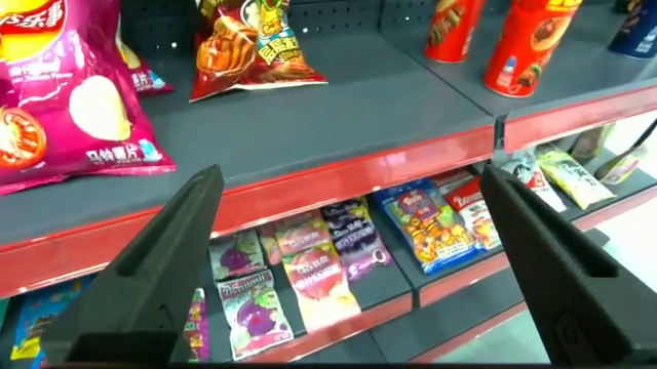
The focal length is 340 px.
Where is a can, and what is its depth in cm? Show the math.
Location: (537, 22)
Opposite edges: (503, 28), (552, 53)
Size in pixels = √((552 - 503)² + (53 - 28)²) = 55 px
Actual size ≈ 6.4 cm
Distance = focal length × actual size / size in pixels = 340 × 6.4 / 55 = 39.6 cm
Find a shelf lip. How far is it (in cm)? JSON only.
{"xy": [537, 128], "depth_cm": 42.9}
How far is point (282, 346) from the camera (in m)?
0.61
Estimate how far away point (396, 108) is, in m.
0.41
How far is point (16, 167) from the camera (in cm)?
27.0
